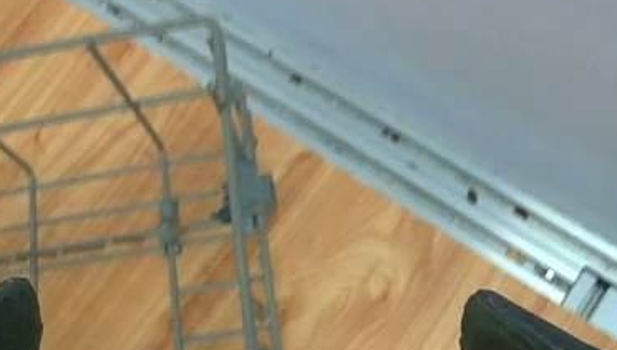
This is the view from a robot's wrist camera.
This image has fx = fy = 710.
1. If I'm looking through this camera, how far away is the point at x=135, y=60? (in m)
0.527 m
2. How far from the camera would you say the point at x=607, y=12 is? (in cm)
32.4 cm
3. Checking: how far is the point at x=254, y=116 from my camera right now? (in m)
0.501 m
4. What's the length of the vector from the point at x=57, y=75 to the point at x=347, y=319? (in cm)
28.4 cm
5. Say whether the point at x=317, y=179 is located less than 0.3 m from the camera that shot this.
nope
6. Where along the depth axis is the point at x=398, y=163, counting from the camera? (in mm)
501 mm
